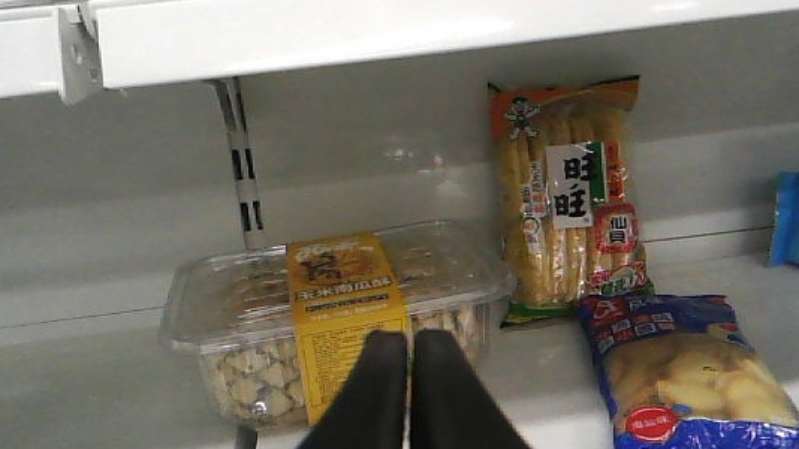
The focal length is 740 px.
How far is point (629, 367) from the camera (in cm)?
49.6
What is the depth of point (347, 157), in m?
0.665
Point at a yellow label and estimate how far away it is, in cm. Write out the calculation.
Pixel: (343, 286)
Edges: (296, 334), (407, 318)
Size in the image = sqrt((407 - 296)^2 + (334 - 318)^2) = 112 px
True size ≈ 7.2 cm
Distance from the camera = focal length * true size / size in the image = 740 * 7.2 / 112 = 47.6 cm
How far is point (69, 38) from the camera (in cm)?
27.9
